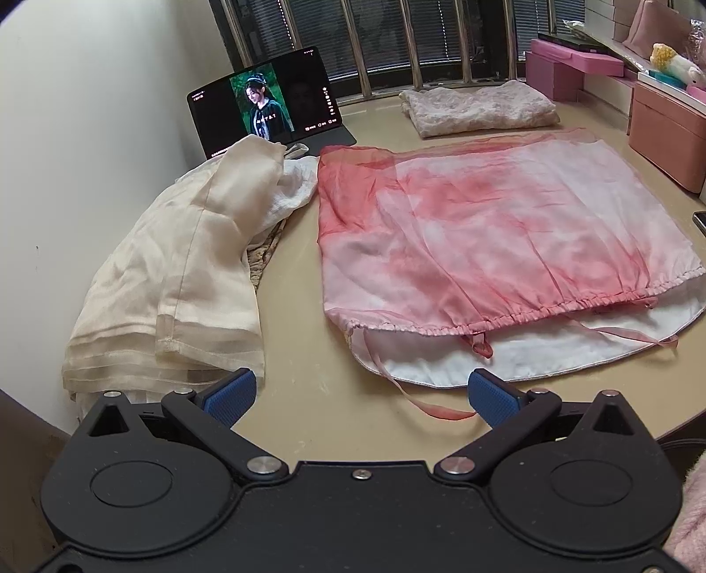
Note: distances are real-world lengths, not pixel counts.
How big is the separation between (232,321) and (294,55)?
0.566 metres

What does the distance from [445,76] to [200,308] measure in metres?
0.819

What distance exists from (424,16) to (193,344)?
35.21 inches

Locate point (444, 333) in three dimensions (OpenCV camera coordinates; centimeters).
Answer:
(6.1, 3.3, 23.8)

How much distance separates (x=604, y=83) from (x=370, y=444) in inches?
30.69

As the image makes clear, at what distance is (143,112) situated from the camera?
441 millimetres

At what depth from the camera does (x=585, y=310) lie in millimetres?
231

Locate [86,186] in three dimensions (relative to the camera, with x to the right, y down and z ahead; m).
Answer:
(-0.387, -0.144, 0.325)

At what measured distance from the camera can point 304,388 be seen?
0.255 metres

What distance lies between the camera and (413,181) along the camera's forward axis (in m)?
0.414

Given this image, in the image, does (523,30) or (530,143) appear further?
(523,30)

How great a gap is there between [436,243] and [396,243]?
41 mm

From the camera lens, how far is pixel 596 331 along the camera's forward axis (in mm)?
218

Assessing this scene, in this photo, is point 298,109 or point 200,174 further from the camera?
point 298,109

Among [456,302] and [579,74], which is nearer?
[456,302]

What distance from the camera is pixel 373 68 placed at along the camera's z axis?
71.7 cm

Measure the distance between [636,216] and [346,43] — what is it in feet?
2.466

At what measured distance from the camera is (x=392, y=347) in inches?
9.65

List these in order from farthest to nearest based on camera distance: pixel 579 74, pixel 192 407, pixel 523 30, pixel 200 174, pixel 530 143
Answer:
pixel 523 30
pixel 579 74
pixel 530 143
pixel 200 174
pixel 192 407

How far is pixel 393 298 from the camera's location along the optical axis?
0.298 metres

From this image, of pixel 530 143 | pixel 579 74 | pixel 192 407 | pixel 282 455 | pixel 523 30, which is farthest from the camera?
pixel 523 30

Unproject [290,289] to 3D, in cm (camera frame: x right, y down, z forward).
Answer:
(-7.4, 0.1, 33.3)

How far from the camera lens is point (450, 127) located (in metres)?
0.490
